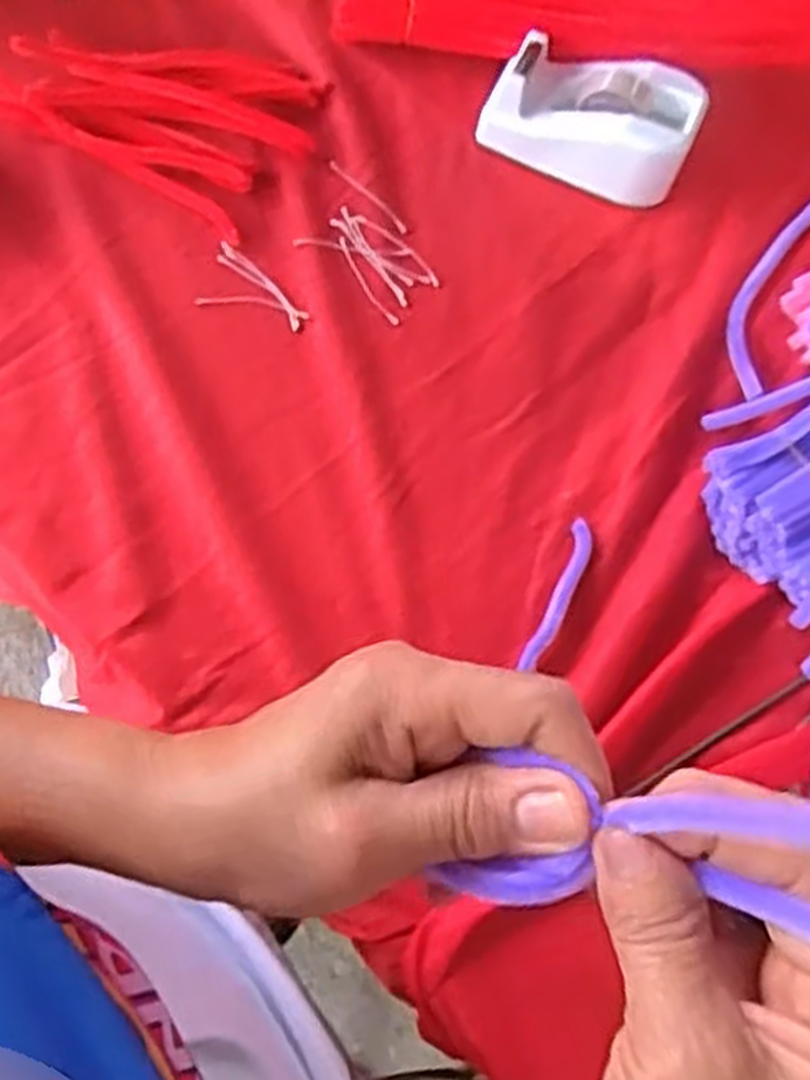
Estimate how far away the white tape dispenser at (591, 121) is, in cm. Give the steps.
Edges: (498, 77), (688, 156)
True size: about 10.1 cm
Size in pixels = sqrt((688 - 498)^2 + (156 - 77)^2) = 206 px
Focal length: about 1030 px
Distance = focal length * true size / size in pixels = 1030 * 10.1 / 206 = 50.5 cm
